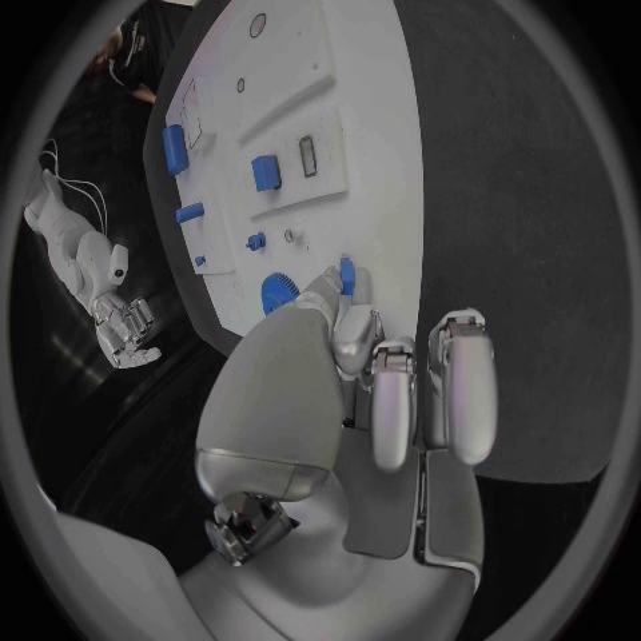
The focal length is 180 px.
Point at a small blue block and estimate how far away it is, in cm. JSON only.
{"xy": [266, 167], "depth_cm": 11.8}
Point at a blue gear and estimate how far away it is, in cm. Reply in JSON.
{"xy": [279, 290], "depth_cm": 18.3}
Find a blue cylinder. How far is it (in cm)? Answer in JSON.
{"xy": [196, 210], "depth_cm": 19.1}
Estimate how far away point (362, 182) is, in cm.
10.9
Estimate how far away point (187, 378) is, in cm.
68.3
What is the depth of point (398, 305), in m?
0.136
